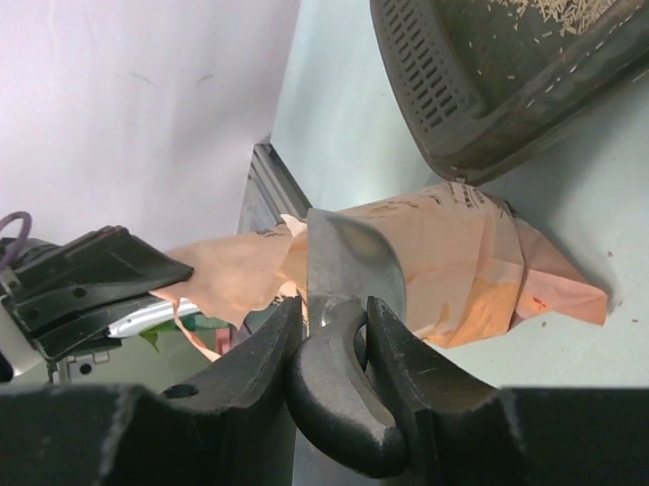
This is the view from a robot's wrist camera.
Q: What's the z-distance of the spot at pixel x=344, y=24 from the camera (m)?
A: I'd estimate 0.587 m.
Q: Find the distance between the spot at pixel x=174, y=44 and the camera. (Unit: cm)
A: About 70.2 cm.
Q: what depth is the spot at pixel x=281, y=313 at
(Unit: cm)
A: About 12.1 cm.
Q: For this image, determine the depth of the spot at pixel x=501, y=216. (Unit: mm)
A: 324 mm.
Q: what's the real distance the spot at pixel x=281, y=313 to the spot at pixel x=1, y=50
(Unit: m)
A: Approximately 0.704 m.
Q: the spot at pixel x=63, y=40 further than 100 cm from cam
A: No.
